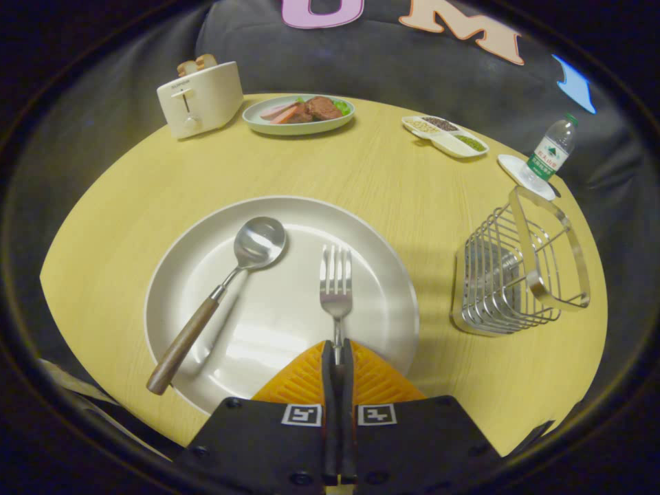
Prompt: Any idea how far the point at (176, 151) is from the point at (294, 116)?
(a) 67.4 cm
(b) 40.6 cm
(c) 24.5 cm
(d) 111.9 cm
Response: c

Prompt: I'd like to know the distance between the point at (421, 216) and the point at (247, 333).
(a) 22.3 cm
(b) 37.1 cm
Response: a

Prompt: Distance of the point at (294, 116) from camera < 10 cm?
(a) No
(b) Yes
Response: a

Prompt: Is the point at (247, 333) in excess of 30 cm from the lens?
(a) No
(b) Yes
Response: a

